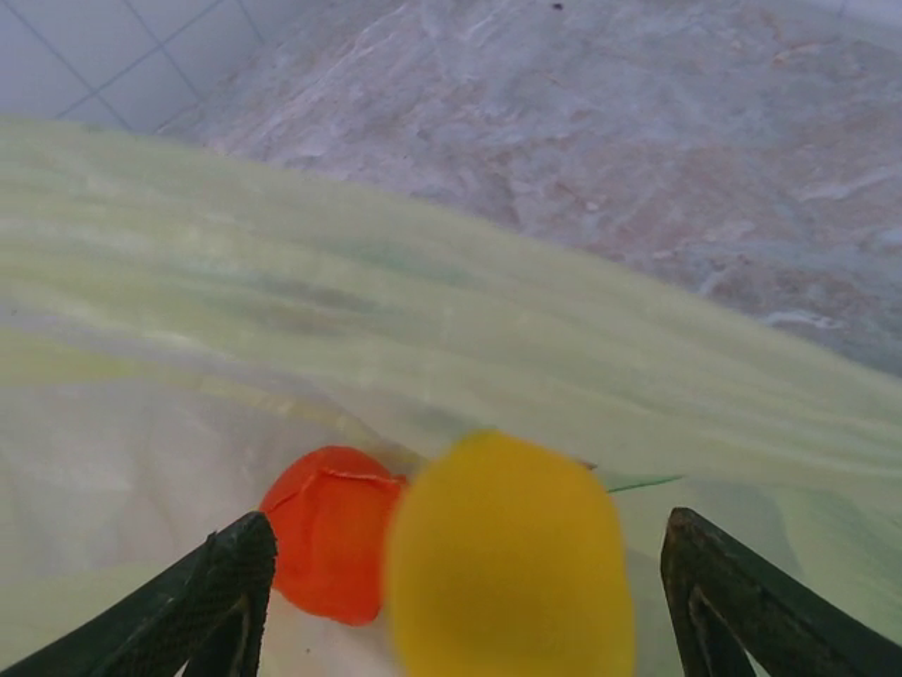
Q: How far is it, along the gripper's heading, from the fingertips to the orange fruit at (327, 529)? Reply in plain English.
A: 0.095 m in the pointing direction.
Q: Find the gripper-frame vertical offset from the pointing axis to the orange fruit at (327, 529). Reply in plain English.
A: It's 0.094 m down in the gripper's frame.
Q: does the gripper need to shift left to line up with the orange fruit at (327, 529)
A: yep
